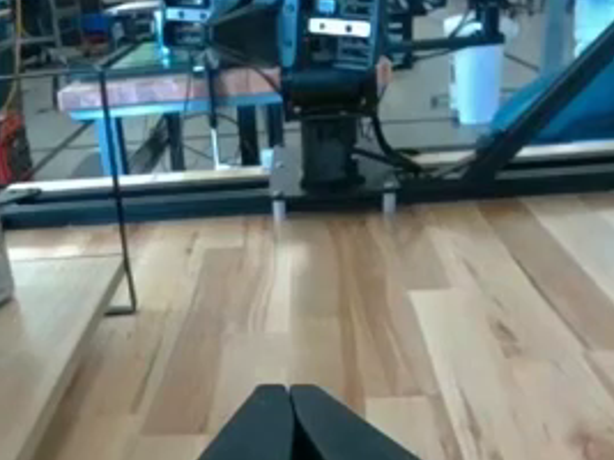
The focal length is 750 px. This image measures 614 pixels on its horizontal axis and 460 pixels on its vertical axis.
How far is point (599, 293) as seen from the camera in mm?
553

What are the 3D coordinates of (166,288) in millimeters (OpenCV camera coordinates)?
(-116, 48, 599)

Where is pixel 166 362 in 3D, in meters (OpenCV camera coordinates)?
(-0.094, 0.088, 0.484)

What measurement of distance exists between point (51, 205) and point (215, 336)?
0.356 meters

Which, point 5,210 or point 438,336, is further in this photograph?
point 5,210

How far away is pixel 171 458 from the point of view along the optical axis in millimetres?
384

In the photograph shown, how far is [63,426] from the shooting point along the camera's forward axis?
1.364ft

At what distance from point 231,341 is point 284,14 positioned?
0.791 feet

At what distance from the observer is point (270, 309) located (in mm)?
555

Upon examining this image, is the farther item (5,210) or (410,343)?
(5,210)

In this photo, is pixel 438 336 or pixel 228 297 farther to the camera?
pixel 228 297

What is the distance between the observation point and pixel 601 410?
16.18 inches

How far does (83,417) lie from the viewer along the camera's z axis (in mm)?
423

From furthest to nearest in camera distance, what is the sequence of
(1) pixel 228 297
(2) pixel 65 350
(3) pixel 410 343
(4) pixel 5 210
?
(4) pixel 5 210 > (1) pixel 228 297 > (3) pixel 410 343 > (2) pixel 65 350

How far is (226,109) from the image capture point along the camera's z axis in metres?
1.856

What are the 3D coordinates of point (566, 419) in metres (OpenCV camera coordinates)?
(0.137, 0.102, 0.405)

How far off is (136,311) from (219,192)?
247 mm

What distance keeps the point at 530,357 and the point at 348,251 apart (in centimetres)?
22.1

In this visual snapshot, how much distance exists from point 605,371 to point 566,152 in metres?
0.420

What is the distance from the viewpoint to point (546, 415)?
410 millimetres

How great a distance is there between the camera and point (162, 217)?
30.42 inches

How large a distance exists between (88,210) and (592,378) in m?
0.527

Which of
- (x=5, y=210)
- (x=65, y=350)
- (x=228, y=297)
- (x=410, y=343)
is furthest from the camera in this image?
(x=5, y=210)
